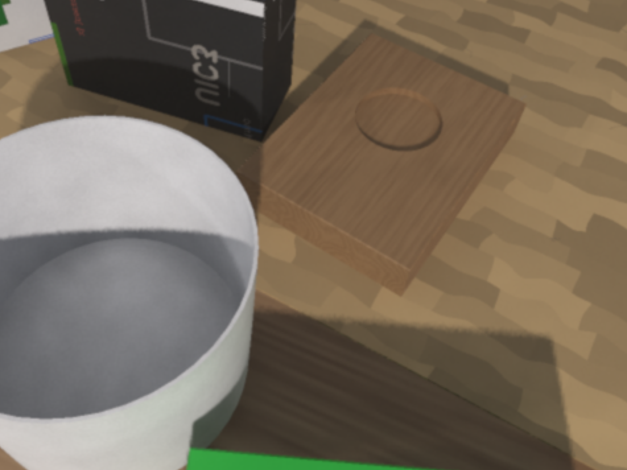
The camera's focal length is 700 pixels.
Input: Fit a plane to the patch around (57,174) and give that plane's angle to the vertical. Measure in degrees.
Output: 2
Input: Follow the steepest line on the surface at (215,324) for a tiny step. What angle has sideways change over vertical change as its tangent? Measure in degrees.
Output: 90
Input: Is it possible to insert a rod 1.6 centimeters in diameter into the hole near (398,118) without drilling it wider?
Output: Yes
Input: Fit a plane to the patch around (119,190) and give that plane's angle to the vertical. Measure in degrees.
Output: 3
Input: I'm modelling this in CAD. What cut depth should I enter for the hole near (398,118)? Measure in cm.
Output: 0.4
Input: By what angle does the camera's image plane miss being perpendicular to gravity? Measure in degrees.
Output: 34
